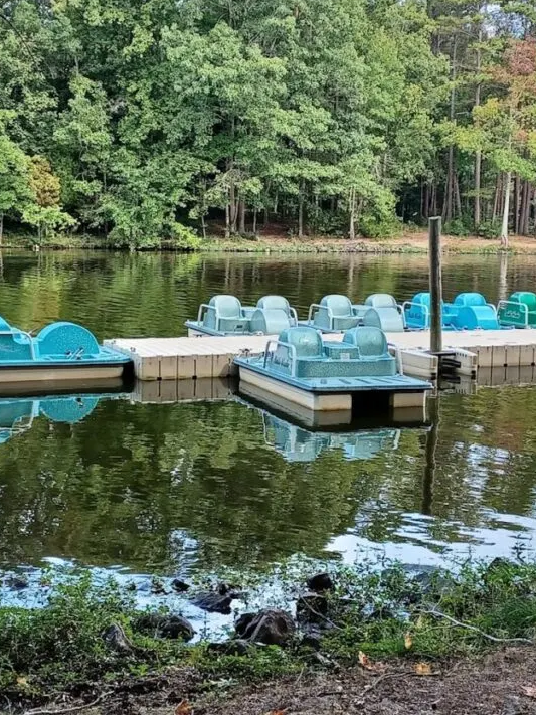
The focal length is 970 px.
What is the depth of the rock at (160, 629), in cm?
574.6
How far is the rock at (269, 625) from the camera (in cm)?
553.1
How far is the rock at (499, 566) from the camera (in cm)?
682.4
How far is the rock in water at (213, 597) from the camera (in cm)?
650.4
